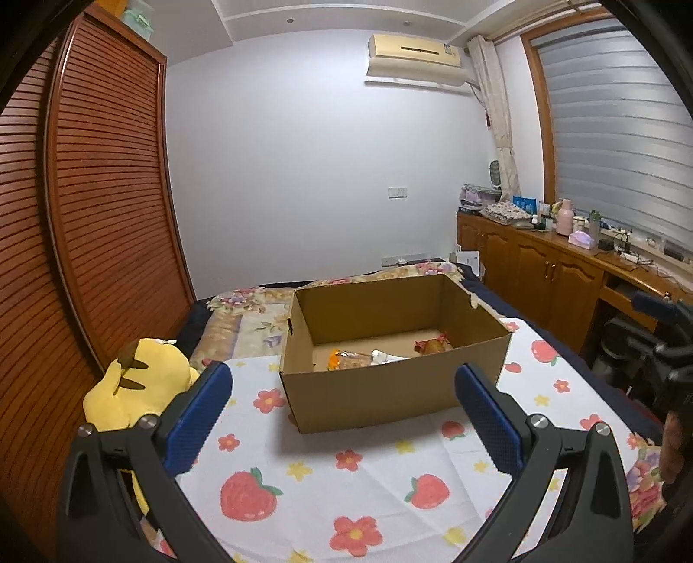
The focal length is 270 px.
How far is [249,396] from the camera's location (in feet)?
1.328

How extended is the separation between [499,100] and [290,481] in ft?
8.364

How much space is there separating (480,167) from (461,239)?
0.747 m

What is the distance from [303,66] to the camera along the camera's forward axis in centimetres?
156.1

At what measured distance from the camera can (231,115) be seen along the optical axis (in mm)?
1638

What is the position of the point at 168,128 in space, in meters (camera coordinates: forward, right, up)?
(1.552, -1.459, 1.324)

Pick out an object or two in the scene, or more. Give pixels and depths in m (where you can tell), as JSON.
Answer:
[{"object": "open cardboard box", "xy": [389, 393], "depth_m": 0.309}, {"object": "brown-and-red wrapped snack", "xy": [430, 344], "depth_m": 0.450}, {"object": "yellow plush toy", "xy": [134, 386], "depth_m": 0.476}, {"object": "wooden cabinet", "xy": [541, 272], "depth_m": 1.328}, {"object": "slatted wooden wardrobe", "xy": [86, 237]}]

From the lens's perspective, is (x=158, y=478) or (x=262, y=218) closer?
(x=158, y=478)

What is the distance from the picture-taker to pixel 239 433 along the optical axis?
33.0 centimetres

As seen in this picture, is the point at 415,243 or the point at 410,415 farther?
the point at 415,243

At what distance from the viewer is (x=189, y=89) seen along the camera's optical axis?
145.5 cm

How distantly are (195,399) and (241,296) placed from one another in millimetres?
1378

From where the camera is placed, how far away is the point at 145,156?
0.758 m

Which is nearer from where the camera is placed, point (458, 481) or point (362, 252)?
point (458, 481)

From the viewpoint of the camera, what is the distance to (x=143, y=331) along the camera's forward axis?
72.2 centimetres

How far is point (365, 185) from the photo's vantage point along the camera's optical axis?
80.66 inches

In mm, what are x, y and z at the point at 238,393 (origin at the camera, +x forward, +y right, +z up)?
(411, -184, -183)

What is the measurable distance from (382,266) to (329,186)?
33.41 inches
